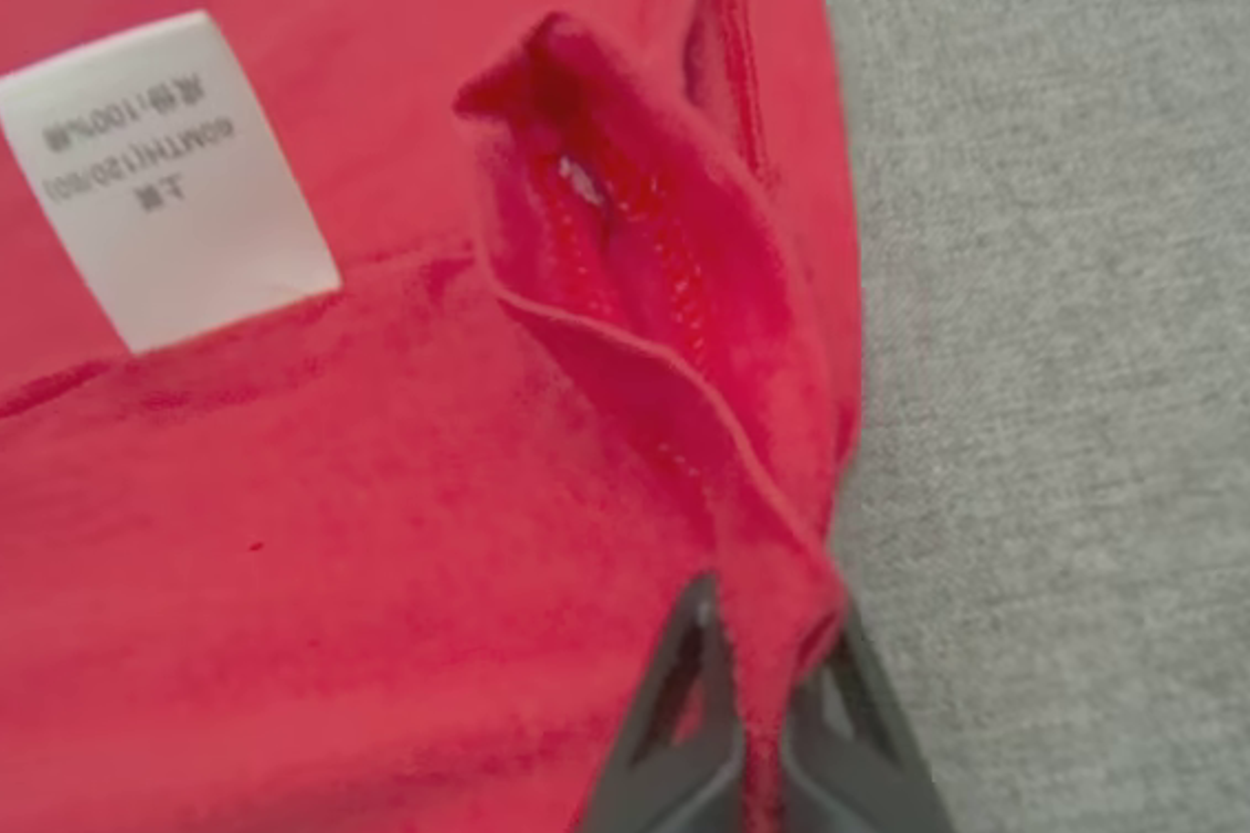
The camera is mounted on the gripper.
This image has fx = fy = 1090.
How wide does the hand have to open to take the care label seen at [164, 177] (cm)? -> approx. 2.6cm
